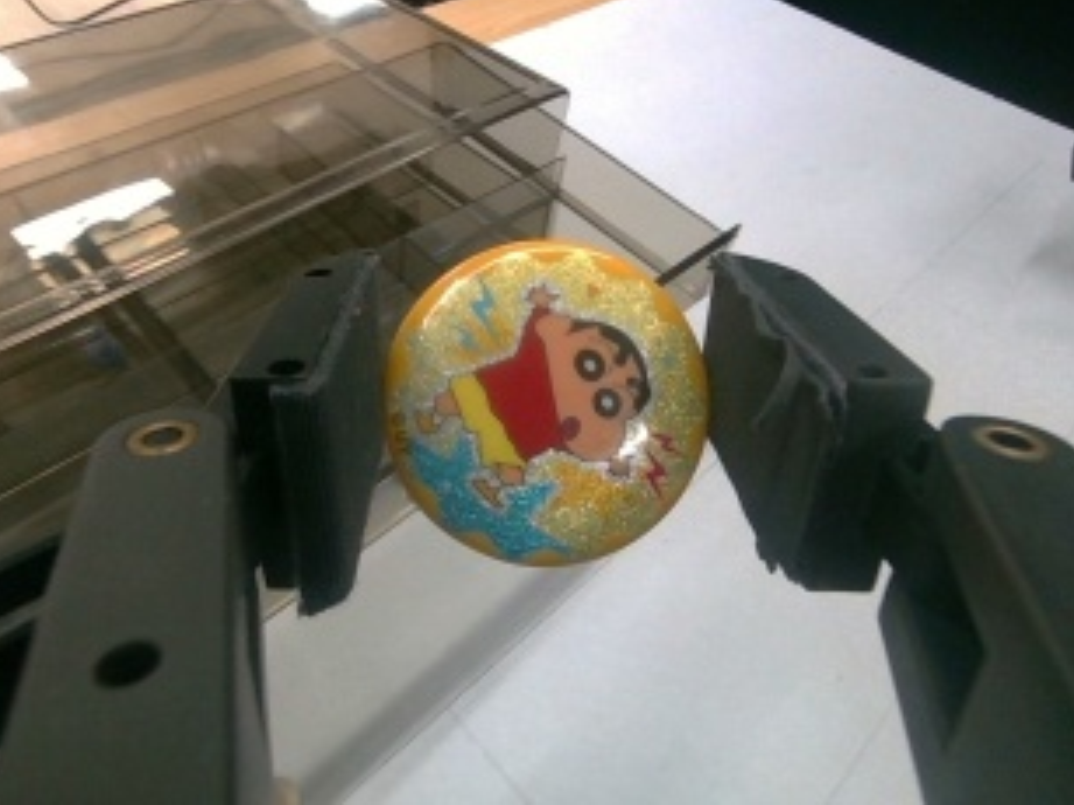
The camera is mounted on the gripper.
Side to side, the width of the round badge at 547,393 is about four centimetres.
